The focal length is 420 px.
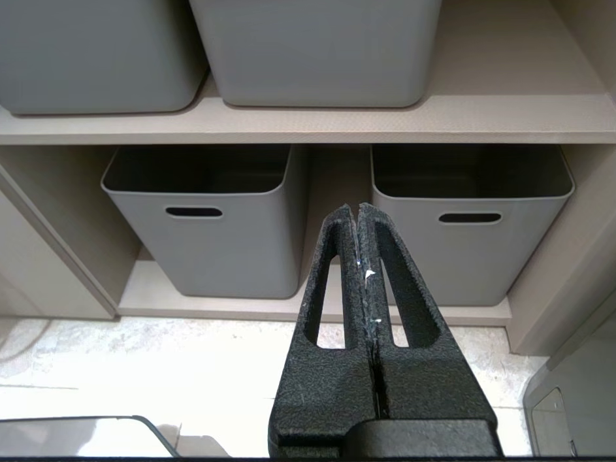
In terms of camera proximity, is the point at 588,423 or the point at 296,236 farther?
the point at 296,236

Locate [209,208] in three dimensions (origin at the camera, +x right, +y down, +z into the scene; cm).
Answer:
(-13.8, -3.2, 59.5)

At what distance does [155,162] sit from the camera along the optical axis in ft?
2.338

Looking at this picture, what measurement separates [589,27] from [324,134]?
36.9 centimetres

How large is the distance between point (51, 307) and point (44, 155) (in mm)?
340

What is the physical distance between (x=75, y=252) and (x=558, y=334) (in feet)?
2.590

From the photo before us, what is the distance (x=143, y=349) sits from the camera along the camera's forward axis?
2.615 ft

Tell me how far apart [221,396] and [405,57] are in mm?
609

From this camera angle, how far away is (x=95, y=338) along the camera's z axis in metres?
0.815

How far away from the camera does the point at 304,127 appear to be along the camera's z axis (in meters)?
0.465

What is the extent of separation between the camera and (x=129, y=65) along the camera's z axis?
0.439 metres

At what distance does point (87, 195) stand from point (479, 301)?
69.8 centimetres

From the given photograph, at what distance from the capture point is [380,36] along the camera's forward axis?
0.397 m

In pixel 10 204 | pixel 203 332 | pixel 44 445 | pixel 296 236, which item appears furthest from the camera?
pixel 203 332

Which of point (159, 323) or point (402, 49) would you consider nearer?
point (402, 49)

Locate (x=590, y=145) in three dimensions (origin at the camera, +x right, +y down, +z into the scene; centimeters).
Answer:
(35.0, -10.6, 50.7)

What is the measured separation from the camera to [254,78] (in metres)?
0.451

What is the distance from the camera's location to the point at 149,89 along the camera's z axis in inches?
18.25

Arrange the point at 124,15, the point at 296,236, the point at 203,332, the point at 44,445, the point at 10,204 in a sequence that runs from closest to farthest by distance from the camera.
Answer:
the point at 124,15 → the point at 44,445 → the point at 10,204 → the point at 296,236 → the point at 203,332

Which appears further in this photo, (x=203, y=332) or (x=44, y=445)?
(x=203, y=332)

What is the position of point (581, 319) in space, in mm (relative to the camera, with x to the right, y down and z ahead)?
(417, 135, 622)

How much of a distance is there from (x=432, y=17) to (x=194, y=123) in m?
0.274

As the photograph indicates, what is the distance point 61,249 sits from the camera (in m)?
0.656
